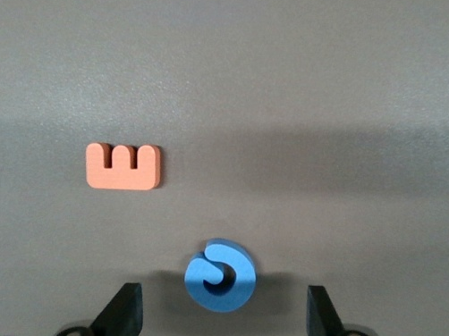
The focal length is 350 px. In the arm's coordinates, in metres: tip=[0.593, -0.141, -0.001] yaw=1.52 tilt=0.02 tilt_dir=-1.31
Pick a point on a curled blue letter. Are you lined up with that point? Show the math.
Curled blue letter: pixel (218, 293)
Going straight down, the gripper lands at: (224, 307)
Offset right in the picture ≈ -0.002 m
Offset up in the picture ≈ 0.008 m
Picture right, in the arm's axes = (cos(yaw), sin(yaw)) = (cos(1.52), sin(1.52)) = (0.051, 0.999)
Picture up, in the arm's axes = (-sin(yaw), cos(yaw)) = (-0.999, 0.051)
Move = offset right × picture right + offset up × picture up = -0.002 × (0.051, 0.999) + 0.008 × (-0.999, 0.051) = (-0.008, -0.002) m
New position = tip + move = (0.593, -0.141) + (-0.008, -0.002) = (0.585, -0.143) m
Length of the move = √((-0.008)² + (-0.002)²) = 0.008 m
Lined up (within 0.02 m)? 0.008 < 0.02, so yes
